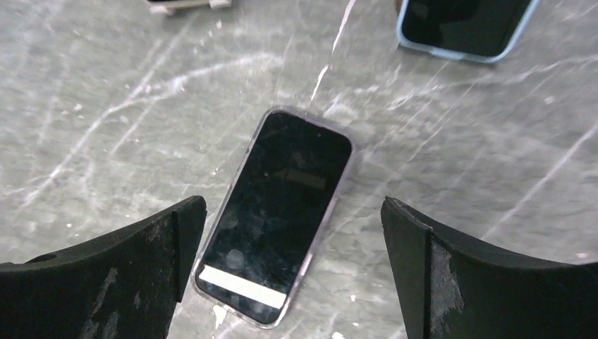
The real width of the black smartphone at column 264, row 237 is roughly 74 millimeters.
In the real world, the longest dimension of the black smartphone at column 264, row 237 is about 152 millimeters.
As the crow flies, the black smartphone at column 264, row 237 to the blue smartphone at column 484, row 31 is 204 millimeters.
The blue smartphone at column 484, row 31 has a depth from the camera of 198 millimeters.
